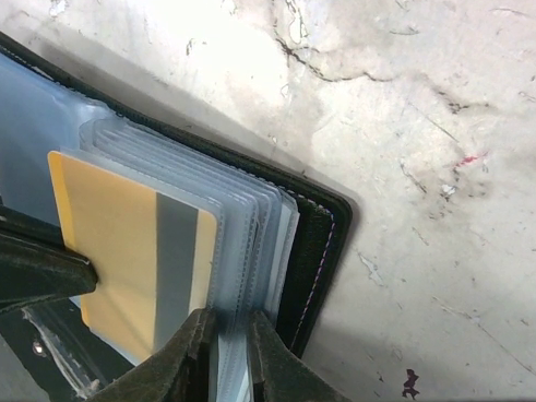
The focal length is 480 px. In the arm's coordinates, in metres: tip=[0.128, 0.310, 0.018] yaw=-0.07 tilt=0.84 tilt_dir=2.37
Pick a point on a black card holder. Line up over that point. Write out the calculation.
Black card holder: pixel (325, 210)
Going straight down, the gripper lands at: (232, 319)
Offset right in the picture ≈ 0.030 m
Offset up in the picture ≈ 0.040 m
Picture right, in the arm's axes = (cos(yaw), sin(yaw)) = (cos(-0.07), sin(-0.07)) = (0.998, -0.070)
Picture up, in the arm's axes = (-sin(yaw), cos(yaw)) = (0.070, 0.998)
Move = offset right · picture right + offset up · picture up = 0.030 · (0.998, -0.070) + 0.040 · (0.070, 0.998) = (0.033, 0.038) m
Goal = tip + move = (0.128, 0.310) + (0.033, 0.038) = (0.161, 0.348) m
Length of the move = √(0.033² + 0.038²) = 0.050 m
Lined up already (within 0.02 m)? 0.050 ≥ 0.02, so no
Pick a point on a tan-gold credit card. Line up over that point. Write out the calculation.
Tan-gold credit card: pixel (145, 235)
Going straight down, the gripper lands at: (232, 319)
Offset right in the picture ≈ -0.018 m
Offset up in the picture ≈ 0.028 m
Picture right, in the arm's axes = (cos(yaw), sin(yaw)) = (cos(-0.07), sin(-0.07)) = (0.998, -0.070)
Picture up, in the arm's axes = (-sin(yaw), cos(yaw)) = (0.070, 0.998)
Move = offset right · picture right + offset up · picture up = -0.018 · (0.998, -0.070) + 0.028 · (0.070, 0.998) = (-0.016, 0.029) m
Goal = tip + move = (0.128, 0.310) + (-0.016, 0.029) = (0.112, 0.339) m
Length of the move = √((-0.016)² + 0.029²) = 0.033 m
Lined up already (within 0.02 m)? 0.033 ≥ 0.02, so no
